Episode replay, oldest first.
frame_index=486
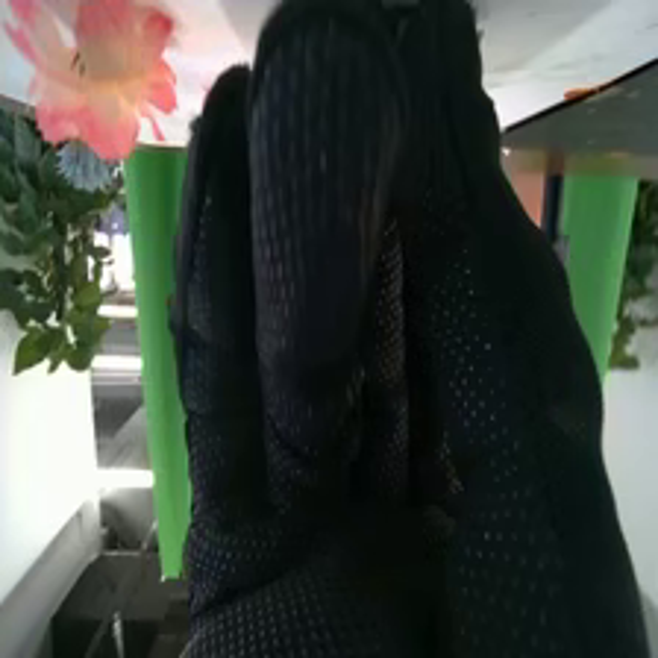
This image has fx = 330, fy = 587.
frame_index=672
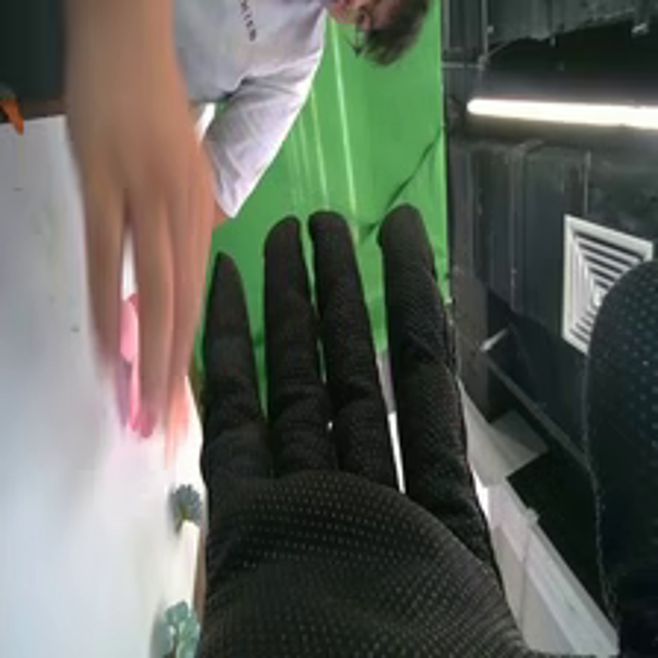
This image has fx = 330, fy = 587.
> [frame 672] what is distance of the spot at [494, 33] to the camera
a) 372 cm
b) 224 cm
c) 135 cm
b
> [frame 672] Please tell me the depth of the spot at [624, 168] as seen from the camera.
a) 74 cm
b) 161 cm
b
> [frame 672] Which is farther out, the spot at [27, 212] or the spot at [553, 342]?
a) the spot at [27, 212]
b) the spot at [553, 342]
b
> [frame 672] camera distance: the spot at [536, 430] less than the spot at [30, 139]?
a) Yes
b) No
b
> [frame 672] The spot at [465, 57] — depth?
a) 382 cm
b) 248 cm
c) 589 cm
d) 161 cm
b
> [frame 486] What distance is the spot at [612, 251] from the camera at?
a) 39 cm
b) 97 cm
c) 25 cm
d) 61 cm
b
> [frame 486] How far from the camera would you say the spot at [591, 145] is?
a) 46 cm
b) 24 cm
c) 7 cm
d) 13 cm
b
